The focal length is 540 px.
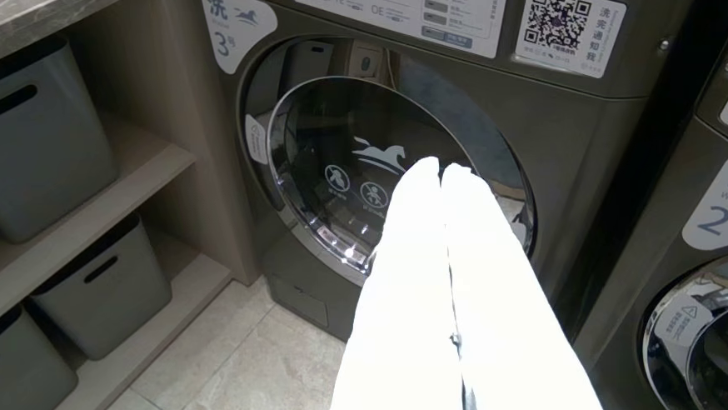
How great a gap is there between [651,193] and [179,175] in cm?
96.2

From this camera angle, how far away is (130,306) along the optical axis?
48.79 inches

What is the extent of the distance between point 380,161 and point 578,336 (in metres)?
0.45

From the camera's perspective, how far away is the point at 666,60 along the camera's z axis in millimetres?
565

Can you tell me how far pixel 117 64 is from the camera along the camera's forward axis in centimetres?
106.2

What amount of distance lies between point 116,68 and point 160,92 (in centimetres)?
11.0

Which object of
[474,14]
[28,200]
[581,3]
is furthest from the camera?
[28,200]

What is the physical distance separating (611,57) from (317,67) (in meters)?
0.40

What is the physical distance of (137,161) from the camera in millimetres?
1120

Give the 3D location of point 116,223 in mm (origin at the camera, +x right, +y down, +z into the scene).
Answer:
(-505, 39, 1138)

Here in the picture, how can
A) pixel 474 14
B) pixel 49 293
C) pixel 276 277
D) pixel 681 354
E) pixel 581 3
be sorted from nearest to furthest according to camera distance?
pixel 581 3
pixel 474 14
pixel 681 354
pixel 49 293
pixel 276 277

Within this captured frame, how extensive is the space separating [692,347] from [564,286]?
20.4 centimetres

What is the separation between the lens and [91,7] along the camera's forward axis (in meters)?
0.82

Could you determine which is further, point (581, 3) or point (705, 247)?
point (705, 247)

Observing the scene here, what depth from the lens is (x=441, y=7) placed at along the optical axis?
61.2 centimetres

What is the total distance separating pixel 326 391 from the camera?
1262 mm

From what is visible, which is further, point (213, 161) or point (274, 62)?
point (213, 161)

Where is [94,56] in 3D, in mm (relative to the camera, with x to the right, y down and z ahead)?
(-523, -289, 1090)

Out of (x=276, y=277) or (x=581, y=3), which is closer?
(x=581, y=3)

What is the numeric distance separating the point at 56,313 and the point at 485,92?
0.90 meters

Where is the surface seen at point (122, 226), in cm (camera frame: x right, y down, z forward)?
(-49.3, 4.4, 113.6)

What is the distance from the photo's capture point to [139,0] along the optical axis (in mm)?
896

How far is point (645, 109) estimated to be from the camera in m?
0.62
